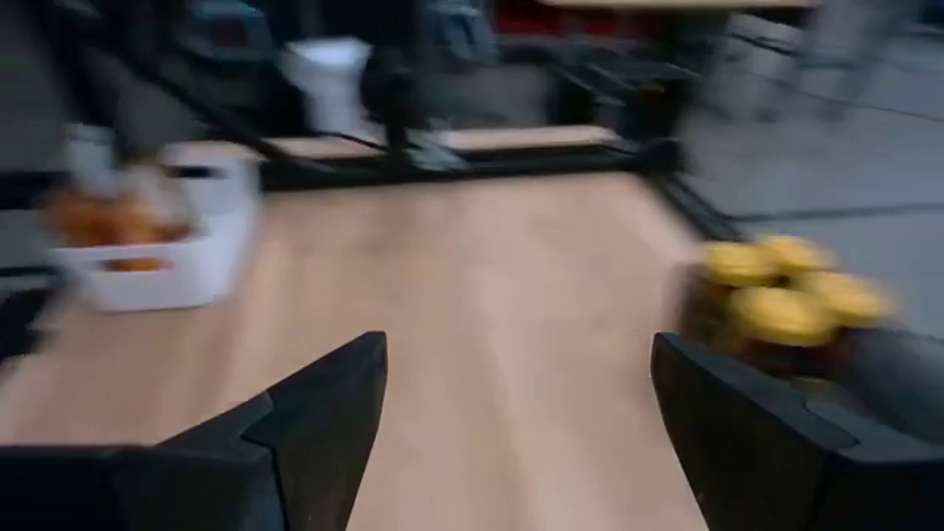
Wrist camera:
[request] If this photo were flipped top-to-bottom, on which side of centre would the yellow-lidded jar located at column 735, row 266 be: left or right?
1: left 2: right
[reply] 2: right
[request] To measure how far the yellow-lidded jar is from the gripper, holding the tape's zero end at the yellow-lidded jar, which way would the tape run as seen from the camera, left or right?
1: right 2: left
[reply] 2: left
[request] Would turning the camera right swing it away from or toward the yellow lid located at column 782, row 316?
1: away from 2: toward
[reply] 2: toward
